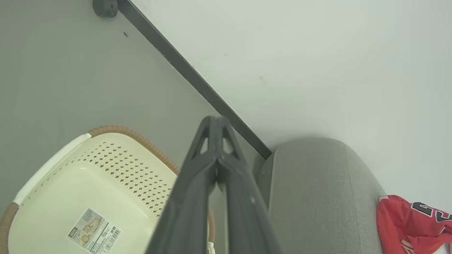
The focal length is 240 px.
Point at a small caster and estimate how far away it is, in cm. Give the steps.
Location: (105, 6)
Opposite edges: (92, 3), (117, 9)
Span in the image = √((117 - 92)² + (9 - 3)²) = 26 px
True span ≈ 6.7 cm
Depth = focal length · true span / span in the image = 240 · 6.7 / 26 = 61.8 cm
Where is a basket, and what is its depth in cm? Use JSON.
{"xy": [79, 220], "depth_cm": 43.1}
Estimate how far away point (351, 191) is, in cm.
59.2
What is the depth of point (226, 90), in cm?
78.5
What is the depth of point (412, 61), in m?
0.574
